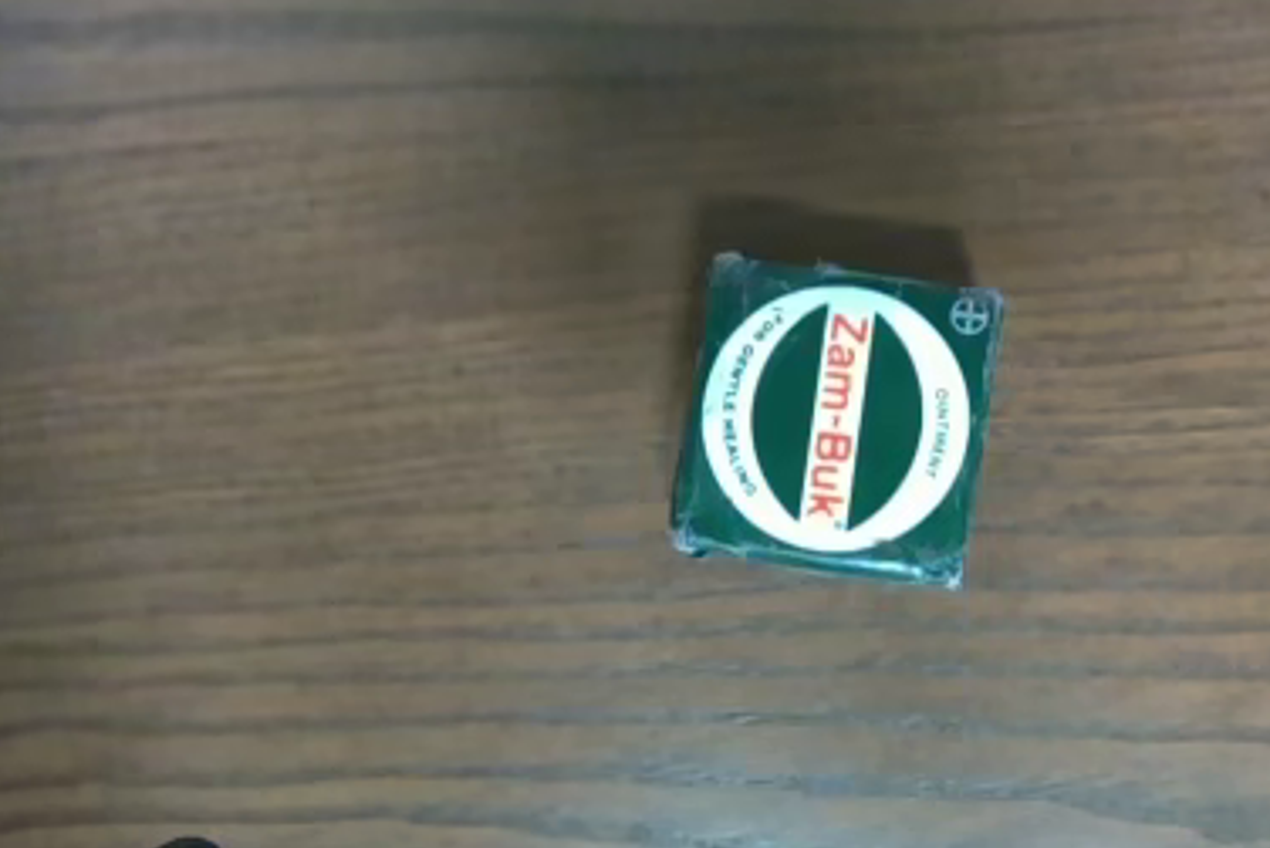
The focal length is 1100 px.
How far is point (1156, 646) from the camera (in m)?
0.251
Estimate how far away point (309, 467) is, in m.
0.262
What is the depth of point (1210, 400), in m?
0.252
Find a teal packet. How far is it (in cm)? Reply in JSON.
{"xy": [832, 451], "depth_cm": 23.0}
